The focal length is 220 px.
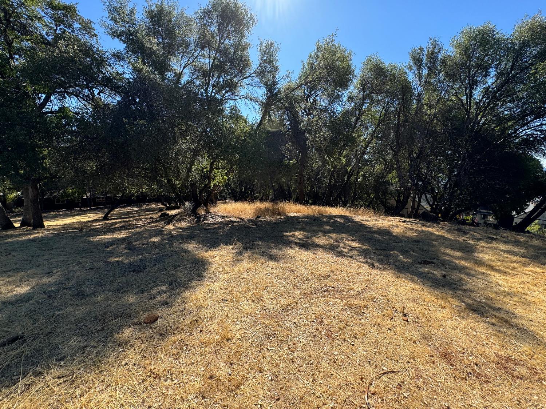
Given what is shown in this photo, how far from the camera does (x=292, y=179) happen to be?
14383mm

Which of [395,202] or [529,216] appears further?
[395,202]

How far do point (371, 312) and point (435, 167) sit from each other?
12.7m

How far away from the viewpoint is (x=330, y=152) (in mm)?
11078

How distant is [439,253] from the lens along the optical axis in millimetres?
4605

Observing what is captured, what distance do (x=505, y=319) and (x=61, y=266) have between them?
641cm

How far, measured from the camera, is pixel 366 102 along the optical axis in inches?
520

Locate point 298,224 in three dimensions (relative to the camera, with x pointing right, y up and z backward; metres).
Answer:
(0.93, -0.73, -7.84)

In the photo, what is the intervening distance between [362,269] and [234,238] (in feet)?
11.2

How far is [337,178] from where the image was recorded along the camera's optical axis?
58.1 feet

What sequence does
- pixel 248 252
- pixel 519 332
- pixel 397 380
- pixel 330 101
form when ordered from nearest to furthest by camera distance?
1. pixel 397 380
2. pixel 519 332
3. pixel 248 252
4. pixel 330 101

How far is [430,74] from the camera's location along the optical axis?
11125 mm

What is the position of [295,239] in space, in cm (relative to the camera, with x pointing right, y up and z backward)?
(59, -93, -578)

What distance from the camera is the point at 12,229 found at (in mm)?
9633

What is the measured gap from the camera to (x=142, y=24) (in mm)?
8867

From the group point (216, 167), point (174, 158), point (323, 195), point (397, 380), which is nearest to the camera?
point (397, 380)

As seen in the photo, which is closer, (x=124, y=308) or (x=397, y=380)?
(x=397, y=380)

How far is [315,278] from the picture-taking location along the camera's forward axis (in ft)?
10.9

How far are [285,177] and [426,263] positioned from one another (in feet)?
33.8

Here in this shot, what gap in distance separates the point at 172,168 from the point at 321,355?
817cm

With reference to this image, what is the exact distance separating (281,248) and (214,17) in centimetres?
1057

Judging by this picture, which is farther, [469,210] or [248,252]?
[469,210]

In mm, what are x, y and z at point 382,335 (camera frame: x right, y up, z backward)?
(1079, -1285, -2125)
